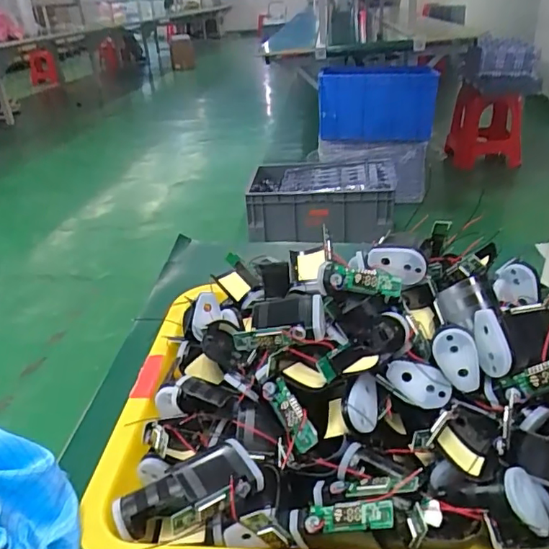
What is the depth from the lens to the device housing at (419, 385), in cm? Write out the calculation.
Edge pixels: (386, 370), (451, 397)
Actual span across the line of sight: about 4.0 cm
Span in the image = sqrt((451 - 386)^2 + (397 - 370)^2) = 70 px
Focal length: about 530 px
Distance from the camera = focal length * actual span / span in the image = 530 * 4.0 / 70 = 30.3 cm
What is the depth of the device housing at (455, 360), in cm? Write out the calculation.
Edge pixels: (447, 327), (466, 393)
Actual span across the line of sight: about 3.8 cm
Span in the image = sqrt((466 - 447)^2 + (393 - 327)^2) = 69 px
Distance from the camera = focal length * actual span / span in the image = 530 * 3.8 / 69 = 29.2 cm
